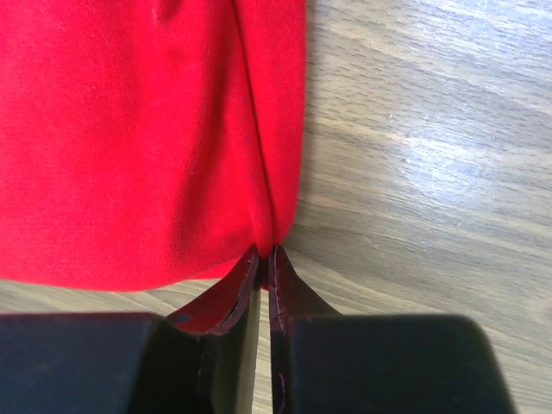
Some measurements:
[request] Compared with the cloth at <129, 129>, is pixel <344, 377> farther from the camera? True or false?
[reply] false
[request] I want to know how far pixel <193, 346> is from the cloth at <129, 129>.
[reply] Approximately 106 mm.
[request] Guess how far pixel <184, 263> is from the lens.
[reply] It's about 146 mm away.
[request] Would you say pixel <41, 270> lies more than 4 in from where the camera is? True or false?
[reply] true
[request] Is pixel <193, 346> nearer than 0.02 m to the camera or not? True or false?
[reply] false
